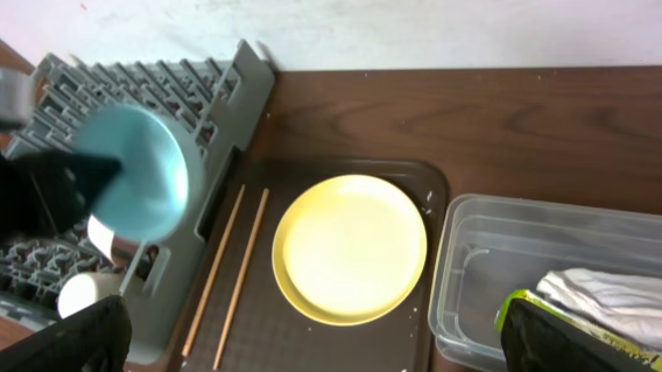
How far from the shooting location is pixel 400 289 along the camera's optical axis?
1.384 feet

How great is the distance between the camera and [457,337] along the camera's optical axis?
382mm

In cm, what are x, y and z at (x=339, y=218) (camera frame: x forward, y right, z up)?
(48.5, 1.1, -4.2)

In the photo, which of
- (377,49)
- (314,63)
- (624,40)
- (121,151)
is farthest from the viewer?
(314,63)

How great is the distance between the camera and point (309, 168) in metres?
0.537

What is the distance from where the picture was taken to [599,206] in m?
0.411

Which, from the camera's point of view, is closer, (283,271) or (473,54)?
(283,271)

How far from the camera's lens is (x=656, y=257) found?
0.371 metres

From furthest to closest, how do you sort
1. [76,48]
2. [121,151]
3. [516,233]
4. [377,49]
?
[76,48], [377,49], [516,233], [121,151]

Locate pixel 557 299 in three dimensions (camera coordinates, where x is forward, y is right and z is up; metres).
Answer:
(0.349, 0.204, -0.102)

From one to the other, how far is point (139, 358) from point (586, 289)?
19.34 inches

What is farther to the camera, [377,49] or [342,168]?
[377,49]

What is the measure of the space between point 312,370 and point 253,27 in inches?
19.50

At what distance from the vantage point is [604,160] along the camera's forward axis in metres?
0.434

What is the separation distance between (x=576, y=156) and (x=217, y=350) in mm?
479

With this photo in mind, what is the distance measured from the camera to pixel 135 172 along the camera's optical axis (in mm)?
351

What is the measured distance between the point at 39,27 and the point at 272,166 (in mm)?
611

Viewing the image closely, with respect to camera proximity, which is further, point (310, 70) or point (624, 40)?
point (310, 70)

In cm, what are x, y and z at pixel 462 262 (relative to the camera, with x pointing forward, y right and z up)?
(41.8, 14.2, -8.4)

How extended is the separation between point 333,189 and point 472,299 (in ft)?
0.682

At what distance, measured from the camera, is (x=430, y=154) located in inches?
19.70

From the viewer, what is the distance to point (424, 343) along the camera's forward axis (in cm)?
39.0

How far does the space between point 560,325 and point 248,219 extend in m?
0.475
